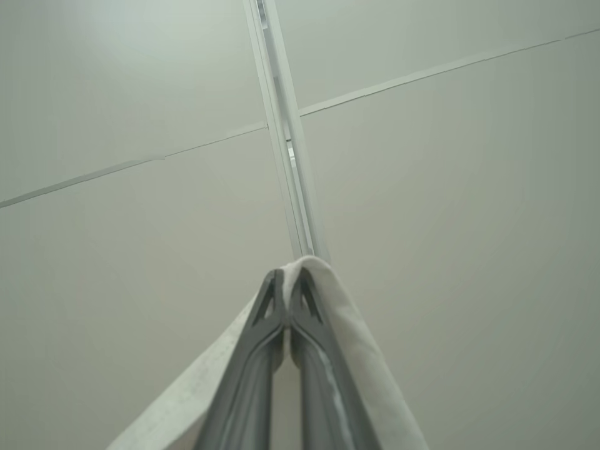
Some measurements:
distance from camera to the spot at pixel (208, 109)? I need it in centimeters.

About 76.2 cm from the camera.

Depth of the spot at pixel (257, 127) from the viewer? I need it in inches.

29.3 in.

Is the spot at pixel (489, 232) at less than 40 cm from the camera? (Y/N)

N

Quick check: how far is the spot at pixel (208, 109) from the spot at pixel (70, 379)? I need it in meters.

It's about 0.747 m.

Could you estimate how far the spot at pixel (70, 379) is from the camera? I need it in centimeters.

That's 69.1 cm.

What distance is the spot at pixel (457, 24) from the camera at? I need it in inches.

Roughly 28.8 in.

